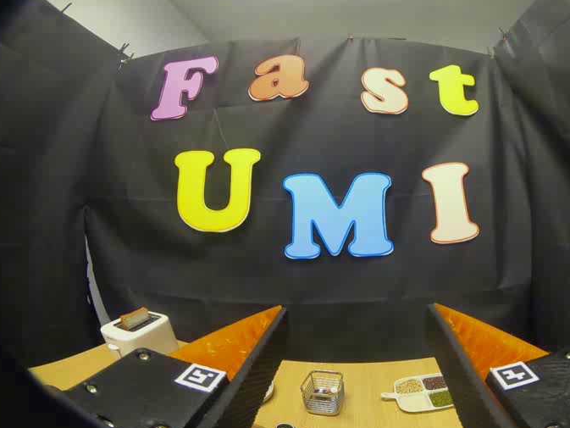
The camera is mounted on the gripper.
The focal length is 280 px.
Q: Give the range difference of point (127,206) relative to point (294,283). Give it in cm. A rough figure will do. Format: JSON
A: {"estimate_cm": 17}
Q: Report the depth value at point (350,147). Give it in cm. A rough figure will do. Format: JSON
A: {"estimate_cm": 84}
Q: Kindly provide the distance between point (229,21) and point (127,206). Give it in cm. A rough figure will do. Format: JSON
A: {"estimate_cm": 182}
Q: How far away does point (229,21) sit from the point where this was shot? Give it in cm. A rough figure will do. Format: JSON
A: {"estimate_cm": 169}
Q: How far into the scene is point (256,266), counting from the camera? Give it in cm. A rough figure will do. Format: JSON
A: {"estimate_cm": 87}
Q: What's the length of the vector from point (350,147) to point (294,283)? Give it in cm. A rough figure will do. Format: JSON
A: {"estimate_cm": 52}
Q: Please give distance of point (256,266) from point (309,288). Give it in cm. A rough figure will do. Format: JSON
A: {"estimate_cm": 18}
